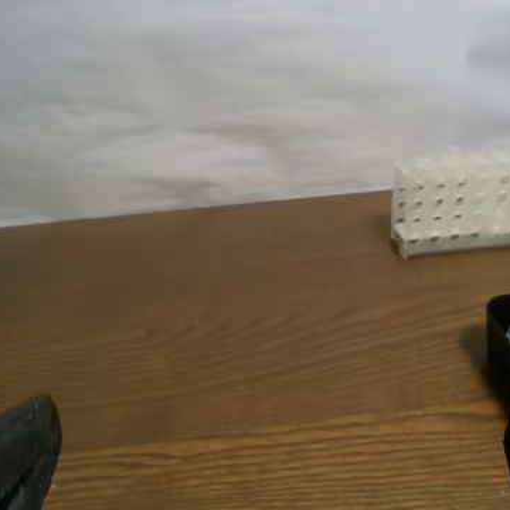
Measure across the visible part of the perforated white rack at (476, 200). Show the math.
Real size ≈ 9.8 cm
Opposite edges: (481, 153), (491, 246)
Size in the image = √((491 − 481)² + (246 − 153)²) = 94 px
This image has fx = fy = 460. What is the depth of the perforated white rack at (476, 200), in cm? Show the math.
Depth = focal length × real size / size in the image = 460 × 9.8 / 94 = 48.0 cm
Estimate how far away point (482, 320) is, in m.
0.391
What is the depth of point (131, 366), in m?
0.370
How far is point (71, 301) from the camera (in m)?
0.459
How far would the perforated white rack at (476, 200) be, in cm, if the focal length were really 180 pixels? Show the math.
Depth = focal length × real size / size in the image = 180 × 9.8 / 94 = 18.8 cm
